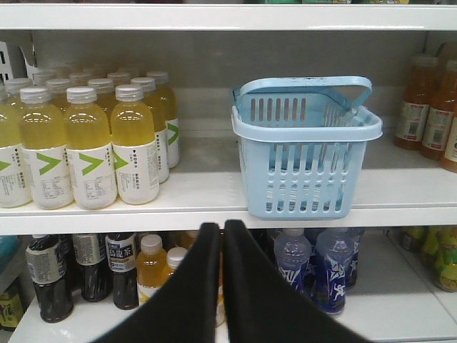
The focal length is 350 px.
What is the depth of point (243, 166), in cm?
54.9
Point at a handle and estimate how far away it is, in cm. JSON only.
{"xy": [254, 86], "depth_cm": 44.6}
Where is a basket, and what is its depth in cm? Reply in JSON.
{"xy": [303, 132], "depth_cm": 43.8}
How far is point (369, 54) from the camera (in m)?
0.809
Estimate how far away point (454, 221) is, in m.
0.569
